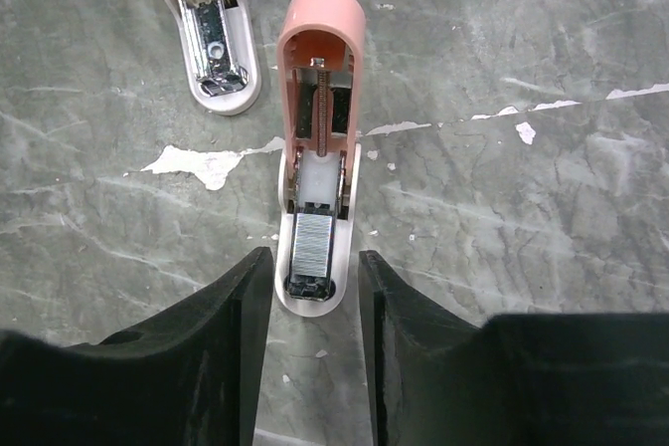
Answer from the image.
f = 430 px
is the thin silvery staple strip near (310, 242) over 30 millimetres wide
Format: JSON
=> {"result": false}
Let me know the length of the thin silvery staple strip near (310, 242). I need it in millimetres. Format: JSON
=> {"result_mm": 22}
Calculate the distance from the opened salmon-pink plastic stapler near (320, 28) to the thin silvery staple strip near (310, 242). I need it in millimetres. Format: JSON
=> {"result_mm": 76}
